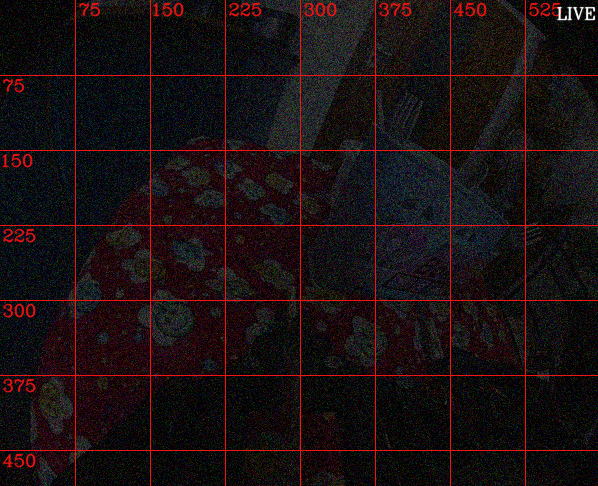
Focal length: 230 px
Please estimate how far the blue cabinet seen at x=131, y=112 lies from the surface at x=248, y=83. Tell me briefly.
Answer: Close to 0.567 m.
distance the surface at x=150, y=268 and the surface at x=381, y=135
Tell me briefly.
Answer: 0.193 m
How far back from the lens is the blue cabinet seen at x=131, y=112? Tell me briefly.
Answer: Approximately 0.314 m.
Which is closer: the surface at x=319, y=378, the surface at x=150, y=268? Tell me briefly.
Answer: The nearer one is the surface at x=319, y=378.
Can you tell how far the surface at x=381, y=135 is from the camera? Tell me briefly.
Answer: It's about 0.128 m away.
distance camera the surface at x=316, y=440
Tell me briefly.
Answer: Depth: 0.113 m.
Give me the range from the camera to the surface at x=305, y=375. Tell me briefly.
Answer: I'd say 0.076 m.
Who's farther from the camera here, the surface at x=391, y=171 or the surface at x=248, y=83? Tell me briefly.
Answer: The farther one is the surface at x=248, y=83.
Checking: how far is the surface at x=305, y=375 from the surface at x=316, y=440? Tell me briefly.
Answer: Straight line: 0.084 m.
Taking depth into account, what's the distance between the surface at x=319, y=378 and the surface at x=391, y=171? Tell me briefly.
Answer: It's about 0.118 m.
